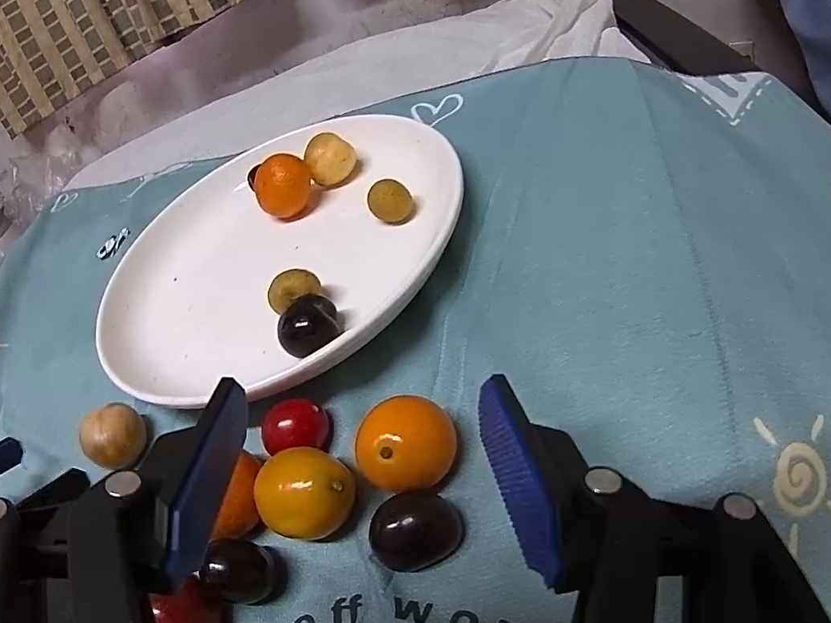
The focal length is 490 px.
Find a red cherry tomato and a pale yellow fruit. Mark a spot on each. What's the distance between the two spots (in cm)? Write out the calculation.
Red cherry tomato: at (295, 428), depth ≈ 19.7 cm
Pale yellow fruit: at (331, 159), depth ≈ 34.3 cm
Offset in the image plane ≈ 14.3 cm
Depth offset = 34.3 − 19.7 = 14.6 cm
Total distance = √(offset in the image plane² + depth offset²) = √(14.3² + 14.6²) = 20.4 cm
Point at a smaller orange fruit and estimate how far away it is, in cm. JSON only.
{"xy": [407, 444], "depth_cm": 16.0}
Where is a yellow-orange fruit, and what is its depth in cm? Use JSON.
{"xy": [303, 492], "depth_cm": 16.3}
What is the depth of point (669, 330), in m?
0.157
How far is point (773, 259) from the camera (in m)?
0.161
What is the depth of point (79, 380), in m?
0.314
